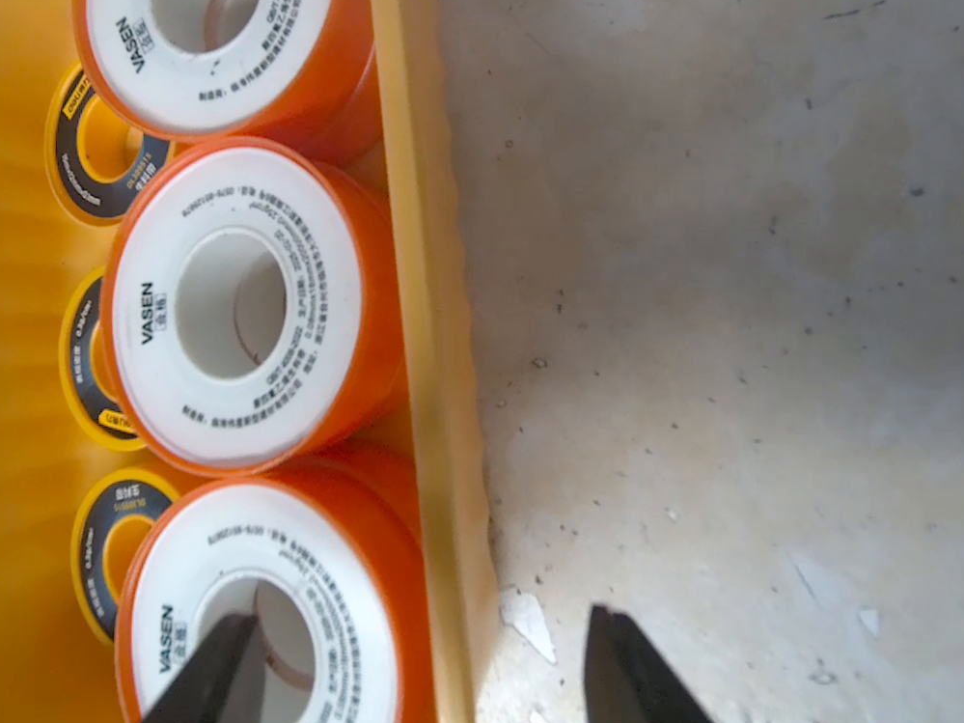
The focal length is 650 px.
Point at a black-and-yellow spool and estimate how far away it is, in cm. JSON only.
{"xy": [95, 405], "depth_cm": 19.7}
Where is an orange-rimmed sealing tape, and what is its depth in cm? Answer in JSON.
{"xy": [223, 15], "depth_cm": 16.5}
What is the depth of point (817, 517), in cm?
14.7
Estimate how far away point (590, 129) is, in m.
0.169
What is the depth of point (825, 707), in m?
0.145
